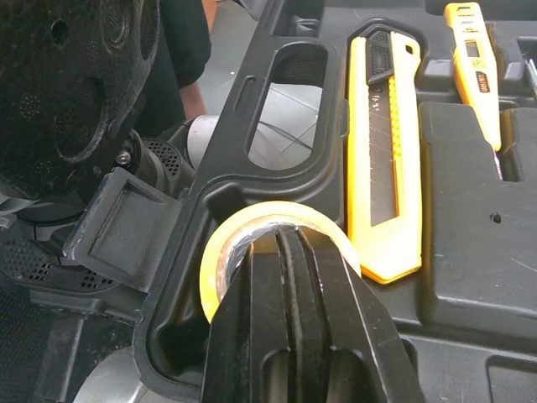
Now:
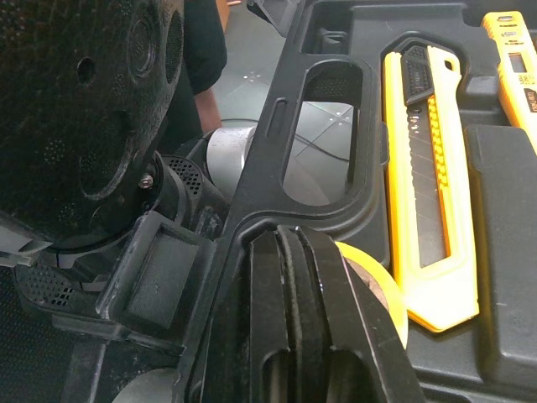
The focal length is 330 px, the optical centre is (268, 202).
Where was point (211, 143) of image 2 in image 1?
[191, 130]
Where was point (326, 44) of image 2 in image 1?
[300, 31]
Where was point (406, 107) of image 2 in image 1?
[368, 87]
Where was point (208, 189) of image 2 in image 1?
[187, 171]
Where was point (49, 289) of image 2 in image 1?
[26, 265]
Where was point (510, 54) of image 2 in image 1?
[466, 41]
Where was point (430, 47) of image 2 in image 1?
[393, 33]
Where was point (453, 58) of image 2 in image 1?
[414, 43]
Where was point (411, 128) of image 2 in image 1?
[372, 106]
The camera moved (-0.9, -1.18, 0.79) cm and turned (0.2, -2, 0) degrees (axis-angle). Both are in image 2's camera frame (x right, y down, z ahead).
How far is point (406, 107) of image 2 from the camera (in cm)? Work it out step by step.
Match in image 1: (368, 87)
Lens distortion: small
Corrected for the turn = (368, 87) rotated by (-0.2, 2, 0) degrees = (381, 87)
Parallax in x = 381 − 406 = -25 px
Pixels from centre = 381 − 268 = 113 px
Depth = (focal length × move right − pixels from centre × move ahead) ÷ parallax = (330 × (-0.9) − 113 × 0.79) ÷ (-25) = (-297 − 89.27) ÷ (-25) = -386.27 ÷ (-25) = 15.5 cm
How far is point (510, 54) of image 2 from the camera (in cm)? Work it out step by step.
Match in image 1: (466, 41)
Lens distortion: small
Corrected for the turn = (466, 41) rotated by (-0.2, 2, 0) degrees = (482, 39)
Parallax in x = 482 − 510 = -28 px
Pixels from centre = 482 − 268 = 214 px
Depth = (focal length × move right − pixels from centre × move ahead) ÷ parallax = (330 × (-0.9) − 214 × 0.79) ÷ (-28) = (-297 − 169.06) ÷ (-28) = -466.06 ÷ (-28) = 16.6 cm
